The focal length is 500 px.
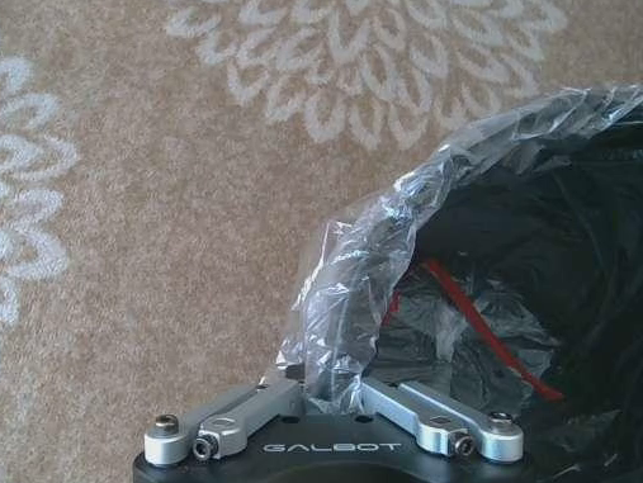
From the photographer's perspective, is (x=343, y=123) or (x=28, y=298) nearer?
(x=28, y=298)

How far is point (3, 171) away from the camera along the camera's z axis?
16.31 inches

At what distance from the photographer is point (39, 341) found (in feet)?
1.266

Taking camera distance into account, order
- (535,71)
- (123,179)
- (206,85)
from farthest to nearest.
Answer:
(535,71), (206,85), (123,179)

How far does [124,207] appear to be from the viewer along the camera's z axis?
427 millimetres

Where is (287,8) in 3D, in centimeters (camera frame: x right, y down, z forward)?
(-3.5, -23.6, 51.0)

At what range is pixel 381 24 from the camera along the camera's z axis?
52.7 centimetres

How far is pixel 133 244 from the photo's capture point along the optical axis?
1.379ft

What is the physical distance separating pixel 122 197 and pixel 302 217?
6.33 inches

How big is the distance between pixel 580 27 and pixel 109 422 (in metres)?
0.617

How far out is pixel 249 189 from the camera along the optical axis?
0.454 metres

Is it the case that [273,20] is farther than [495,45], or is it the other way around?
[495,45]

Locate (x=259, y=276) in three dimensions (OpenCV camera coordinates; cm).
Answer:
(-5.5, 3.2, 43.8)

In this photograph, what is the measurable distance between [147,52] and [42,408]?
0.331 m

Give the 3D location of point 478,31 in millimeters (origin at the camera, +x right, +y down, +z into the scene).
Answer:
(166, -223, 544)

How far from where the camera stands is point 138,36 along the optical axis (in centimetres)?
47.2

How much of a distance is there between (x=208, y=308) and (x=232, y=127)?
17.1 cm

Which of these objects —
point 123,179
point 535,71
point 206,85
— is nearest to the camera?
point 123,179

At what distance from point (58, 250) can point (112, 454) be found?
0.173 m

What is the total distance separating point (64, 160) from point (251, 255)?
0.186m

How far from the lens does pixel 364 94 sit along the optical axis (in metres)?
0.502

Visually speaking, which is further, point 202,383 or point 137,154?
point 137,154

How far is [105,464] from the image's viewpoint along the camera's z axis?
37.3 cm
